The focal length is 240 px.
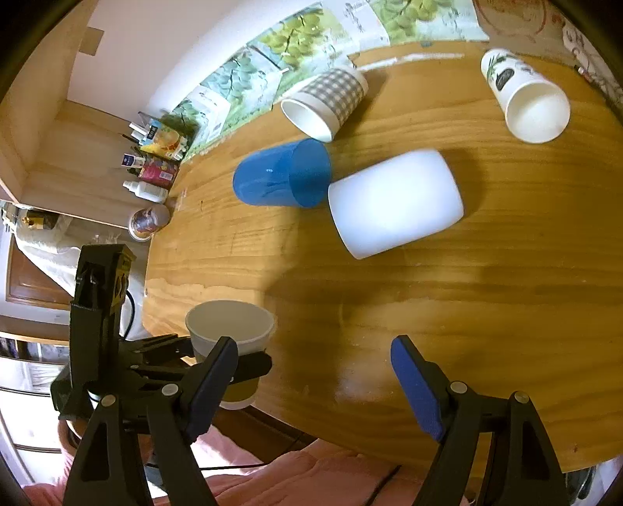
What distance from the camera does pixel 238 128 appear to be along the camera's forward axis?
37.2 cm

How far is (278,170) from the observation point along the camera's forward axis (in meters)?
0.202

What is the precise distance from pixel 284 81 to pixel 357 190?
339 mm

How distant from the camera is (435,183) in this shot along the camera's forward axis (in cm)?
13.2

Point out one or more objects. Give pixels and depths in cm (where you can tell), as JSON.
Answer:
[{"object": "pink cloth", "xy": [312, 475]}, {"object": "wooden table", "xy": [467, 311], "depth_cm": 15.4}]

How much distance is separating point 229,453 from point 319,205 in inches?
37.48

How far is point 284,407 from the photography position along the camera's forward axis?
23.3cm

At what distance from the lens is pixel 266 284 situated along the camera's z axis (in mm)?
269

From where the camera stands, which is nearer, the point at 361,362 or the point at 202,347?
the point at 202,347

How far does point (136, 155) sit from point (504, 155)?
0.669 meters

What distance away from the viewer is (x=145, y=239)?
508 mm

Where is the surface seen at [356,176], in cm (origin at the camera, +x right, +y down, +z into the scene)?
(3.0, -7.1, 16.2)

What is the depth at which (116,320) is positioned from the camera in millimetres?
115

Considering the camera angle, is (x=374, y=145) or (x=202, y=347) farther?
(x=374, y=145)

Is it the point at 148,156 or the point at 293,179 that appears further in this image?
the point at 148,156

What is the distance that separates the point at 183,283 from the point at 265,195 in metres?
0.267

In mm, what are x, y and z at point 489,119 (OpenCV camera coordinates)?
(169, -149, 147)

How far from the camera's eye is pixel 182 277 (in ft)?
1.286
